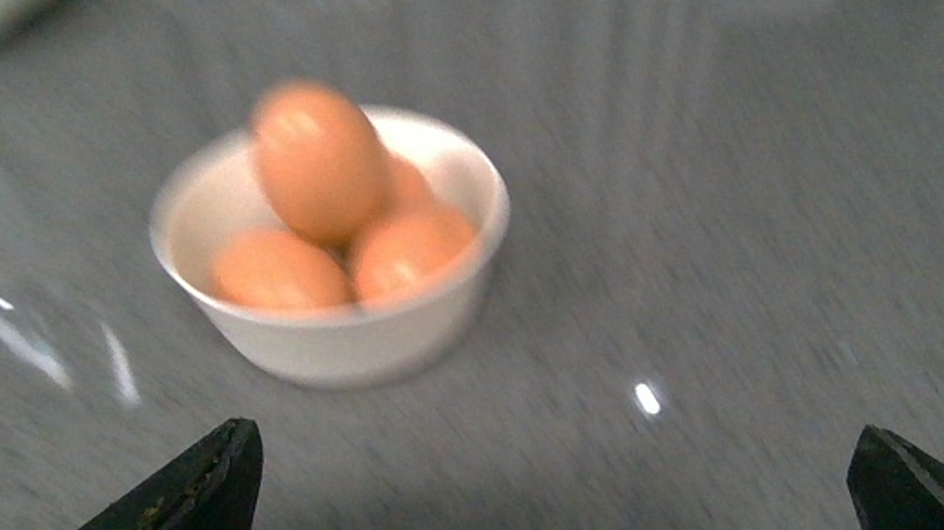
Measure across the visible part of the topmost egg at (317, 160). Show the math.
Physical span ≈ 4.0 cm
Opposite edges: (265, 191), (374, 129)
Span in pixels = √((374 - 265)² + (191 - 129)²) = 125 px
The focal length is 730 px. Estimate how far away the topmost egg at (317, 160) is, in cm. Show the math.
Distance from the camera = focal length × physical span / span in pixels = 730 × 4.0 / 125 = 23.4 cm
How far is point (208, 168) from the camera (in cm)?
26.6
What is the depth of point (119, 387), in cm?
25.2
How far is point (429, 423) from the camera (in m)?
0.240
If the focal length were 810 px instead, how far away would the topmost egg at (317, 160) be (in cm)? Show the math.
Distance from the camera = focal length × physical span / span in pixels = 810 × 4.0 / 125 = 25.9 cm
